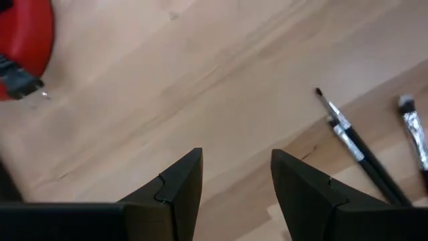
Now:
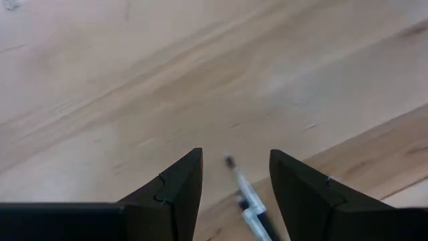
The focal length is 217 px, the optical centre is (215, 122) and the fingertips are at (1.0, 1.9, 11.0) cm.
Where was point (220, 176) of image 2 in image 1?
[312, 103]
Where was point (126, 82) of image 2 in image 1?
[242, 48]
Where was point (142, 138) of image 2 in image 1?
[257, 82]
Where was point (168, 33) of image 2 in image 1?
[265, 13]
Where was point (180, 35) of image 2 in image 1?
[274, 12]
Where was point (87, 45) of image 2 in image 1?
[215, 30]
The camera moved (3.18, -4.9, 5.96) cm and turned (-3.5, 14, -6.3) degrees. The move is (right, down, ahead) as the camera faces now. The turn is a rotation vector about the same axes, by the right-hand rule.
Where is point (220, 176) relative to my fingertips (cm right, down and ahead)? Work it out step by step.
Match in image 1: (312, 103)
Lens distortion: small
Without the rotation = (312, 103) rotated by (3.5, -14, 6.3) degrees = (256, 99)
Shift in y = 99 - 176 = -77 px
Pixels from centre = 99 - 122 = -23 px
Depth = (focal length * move down - pixels from centre * move ahead) / shift = (217 * (-4.9) - (-23) * 5.96) / (-77) = (-1063.3 - (-137.08)) / (-77) = -926.22 / (-77) = 12.0 cm
Right of the camera = (x - centre x) * depth / focal length = (220 - 215) * 12.0 / 217 = 0.3 cm
Down from the camera = (y - centre y) * depth / focal length = (176 - 122) * 12.0 / 217 = 3.0 cm
Offset = (right, down, depth) - fingertips = (0.3, 3.0, 12.0) - (1.0, 1.9, 11.0) = (-0.7, 1.1, 1.0) cm
Between the fingers? maybe
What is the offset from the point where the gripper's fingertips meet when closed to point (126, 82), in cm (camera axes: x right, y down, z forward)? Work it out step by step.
Match in image 1: (242, 48)
Lens distortion: small
Without the rotation = (242, 48) rotated by (3.5, -14, 6.3) degrees = (198, 34)
Shift in x = 198 - 126 = 72 px
Pixels from centre = 198 - 215 = -17 px
Depth = (focal length * move right - pixels from centre * move ahead) / shift = (217 * 3.18 - (-17) * 5.96) / 72 = (690.06 - (-101.32)) / 72 = 791.38 / 72 = 11.0 cm
Right of the camera = (x - centre x) * depth / focal length = (126 - 215) * 11.0 / 217 = -4.5 cm
Down from the camera = (y - centre y) * depth / focal length = (82 - 122) * 11.0 / 217 = -2.0 cm
Offset = (right, down, depth) - fingertips = (-4.5, -2.0, 11.0) - (1.0, 1.9, 11.0) = (-5.5, -3.9, 0.0) cm
Between the fingers? no
